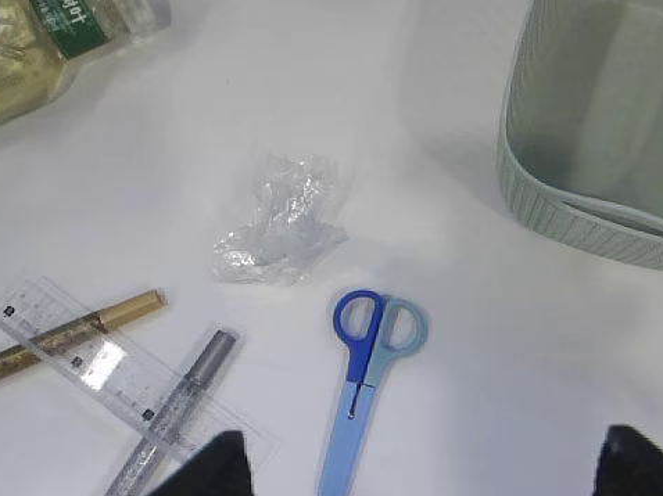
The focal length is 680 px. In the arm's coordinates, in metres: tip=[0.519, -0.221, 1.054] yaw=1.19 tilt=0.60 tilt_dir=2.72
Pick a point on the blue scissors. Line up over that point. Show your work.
Blue scissors: pixel (364, 387)
Spot straight below the gripper: (400, 429)
Offset right in the picture ≈ -0.022 m
Offset up in the picture ≈ 0.025 m
Picture right, in the arm's axes = (cos(yaw), sin(yaw)) = (cos(1.19), sin(1.19)) = (0.372, 0.928)
Picture up, in the arm's axes = (-sin(yaw), cos(yaw)) = (-0.928, 0.372)
Move = offset right · picture right + offset up · picture up = -0.022 · (0.372, 0.928) + 0.025 · (-0.928, 0.372) = (-0.031, -0.011) m
Goal = tip + move = (0.519, -0.221) + (-0.031, -0.011) = (0.488, -0.232) m
Distance to move = √((-0.031)² + (-0.011)²) = 0.033 m
Lined up to begin with (within 0.02 m)? 0.033 ≥ 0.02, so no
